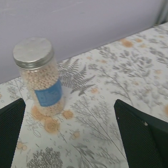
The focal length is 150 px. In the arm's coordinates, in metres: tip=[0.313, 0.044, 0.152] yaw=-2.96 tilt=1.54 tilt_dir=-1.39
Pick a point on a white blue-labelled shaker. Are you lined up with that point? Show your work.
White blue-labelled shaker: at (41, 81)
Where the gripper would land if it went straight down: (78, 148)
Offset right in the image ≈ -0.047 m
Offset up in the image ≈ 0.067 m
Image right, in the arm's axes = (cos(yaw), sin(yaw)) = (cos(-2.96), sin(-2.96)) = (-0.984, -0.181)
Image up, in the arm's axes = (-sin(yaw), cos(yaw)) = (0.181, -0.984)
Move = offset right · image right + offset up · image up = -0.047 · (-0.984, -0.181) + 0.067 · (0.181, -0.984) = (0.058, -0.057) m
New position = tip + move = (0.313, 0.044) + (0.058, -0.057) = (0.371, -0.013) m
Length of the move = √(0.058² + (-0.057)²) = 0.081 m
Lined up (within 0.02 m)? 0.081 ≥ 0.02, so no
